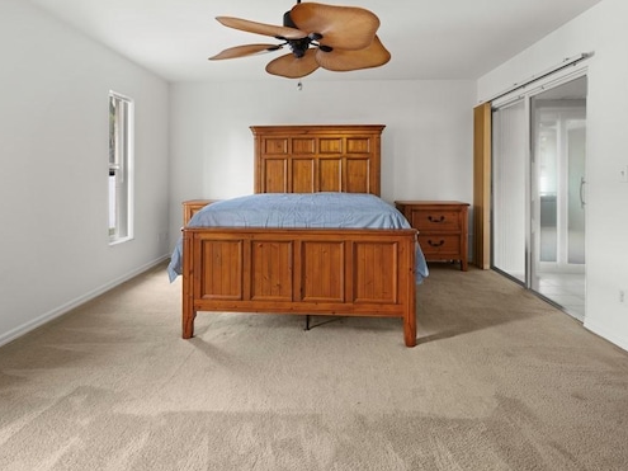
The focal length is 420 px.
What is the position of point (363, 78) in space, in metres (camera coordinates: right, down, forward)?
(0.65, -2.07, 5.51)

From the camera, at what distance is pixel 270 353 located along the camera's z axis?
263cm

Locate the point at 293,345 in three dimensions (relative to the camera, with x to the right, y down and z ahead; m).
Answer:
(-0.14, 0.74, 2.76)

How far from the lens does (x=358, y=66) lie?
294 centimetres

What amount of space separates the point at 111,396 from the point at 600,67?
3.78m

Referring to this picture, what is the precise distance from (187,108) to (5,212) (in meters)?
3.49

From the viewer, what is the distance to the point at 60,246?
132 inches

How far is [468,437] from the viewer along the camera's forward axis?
1721 millimetres

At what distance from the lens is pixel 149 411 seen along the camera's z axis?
1.90m

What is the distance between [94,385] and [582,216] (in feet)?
17.6

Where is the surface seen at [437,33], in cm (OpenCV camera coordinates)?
(112, -184, 383)

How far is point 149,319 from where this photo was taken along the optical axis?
329 cm

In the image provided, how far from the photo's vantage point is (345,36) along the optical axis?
2.42 meters

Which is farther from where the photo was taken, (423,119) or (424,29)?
(423,119)

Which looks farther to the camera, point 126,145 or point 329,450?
point 126,145

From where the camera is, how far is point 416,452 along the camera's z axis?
63.8 inches

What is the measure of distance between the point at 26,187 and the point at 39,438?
1953 mm

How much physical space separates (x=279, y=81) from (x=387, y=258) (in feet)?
12.4

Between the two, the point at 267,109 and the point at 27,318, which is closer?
the point at 27,318

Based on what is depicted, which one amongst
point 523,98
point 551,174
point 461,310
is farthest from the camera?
point 551,174

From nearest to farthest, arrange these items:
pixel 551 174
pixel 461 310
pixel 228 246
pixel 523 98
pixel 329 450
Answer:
1. pixel 329 450
2. pixel 228 246
3. pixel 461 310
4. pixel 523 98
5. pixel 551 174

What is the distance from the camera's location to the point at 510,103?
186 inches

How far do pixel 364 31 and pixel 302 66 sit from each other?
2.57 ft
